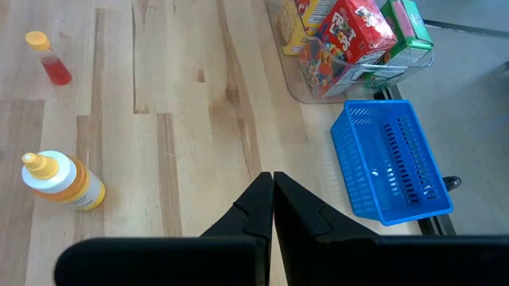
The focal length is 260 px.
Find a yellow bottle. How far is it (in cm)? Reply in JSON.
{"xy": [64, 183], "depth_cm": 18.0}
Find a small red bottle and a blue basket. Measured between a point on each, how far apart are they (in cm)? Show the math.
Small red bottle: pixel (57, 71), depth ≈ 27.2 cm
Blue basket: pixel (398, 195), depth ≈ 36.3 cm
Difference in the image plane ≈ 43.8 cm
Depth difference = 36.3 − 27.2 = 9.1 cm
Distance = √(difference in the image plane² + depth difference²) = √(43.8² + 9.1²) = 44.7 cm
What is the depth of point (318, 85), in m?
0.367
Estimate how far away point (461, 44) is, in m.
2.001
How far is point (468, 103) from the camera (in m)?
1.732
